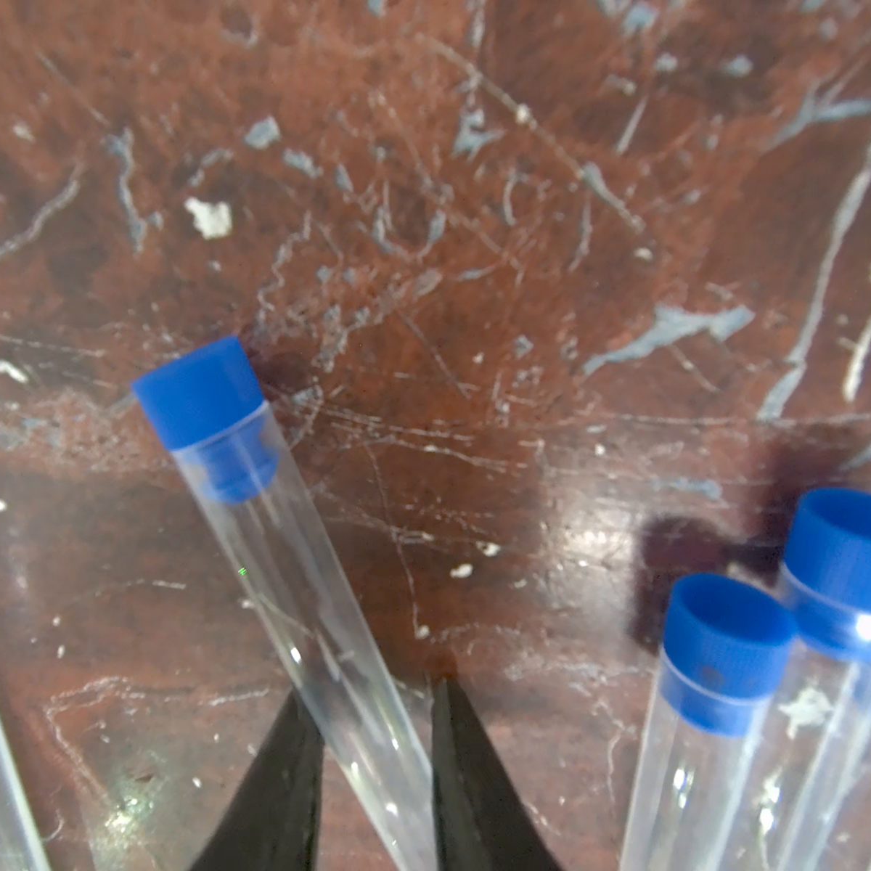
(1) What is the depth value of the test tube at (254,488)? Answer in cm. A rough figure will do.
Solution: 8 cm.
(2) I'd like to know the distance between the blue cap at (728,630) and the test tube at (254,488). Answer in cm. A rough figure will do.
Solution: 7 cm.
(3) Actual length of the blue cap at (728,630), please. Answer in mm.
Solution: 22 mm.
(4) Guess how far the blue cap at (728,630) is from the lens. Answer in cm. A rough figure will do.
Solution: 7 cm.
